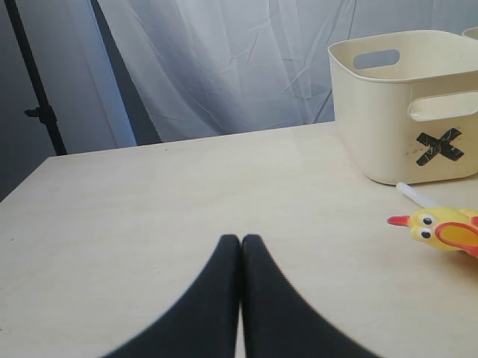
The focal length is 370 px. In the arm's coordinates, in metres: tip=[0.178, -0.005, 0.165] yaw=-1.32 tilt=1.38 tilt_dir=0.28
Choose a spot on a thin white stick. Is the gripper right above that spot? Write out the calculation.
Thin white stick: pixel (420, 199)
Where the gripper would land: below the image
Error right in the image ≈ 0.191 m
Error up in the image ≈ 0.265 m
Image right, in the arm's axes = (cos(yaw), sin(yaw)) = (cos(-1.32), sin(-1.32)) = (0.248, -0.969)
Image up, in the arm's axes = (-sin(yaw), cos(yaw)) = (0.969, 0.248)
Move = error right * image right + error up * image up = 0.191 * (0.248, -0.969) + 0.265 * (0.969, 0.248) = (0.304, -0.119) m
Target = tip + move = (0.178, -0.005) + (0.304, -0.119) = (0.482, -0.124) m
Distance to move = sqrt(0.304^2 + (-0.119)^2) = 0.326 m
Lined up (within 0.02 m)? 0.326 >= 0.02, so no
